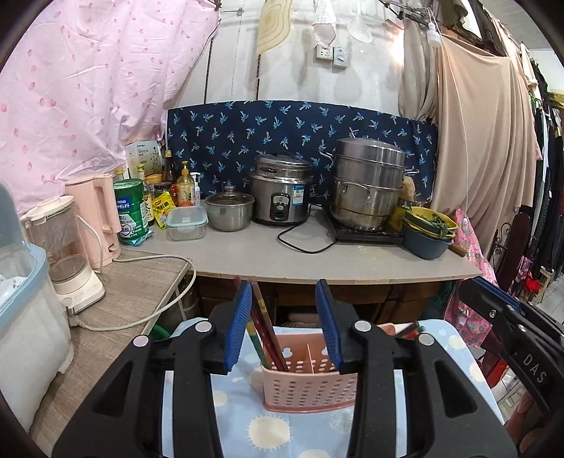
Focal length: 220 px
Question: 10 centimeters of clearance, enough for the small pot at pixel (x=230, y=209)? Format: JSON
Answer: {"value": false}

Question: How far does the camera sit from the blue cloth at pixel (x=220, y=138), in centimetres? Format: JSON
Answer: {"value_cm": 98.1}

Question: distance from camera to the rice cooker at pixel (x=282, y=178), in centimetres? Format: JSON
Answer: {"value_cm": 77.6}

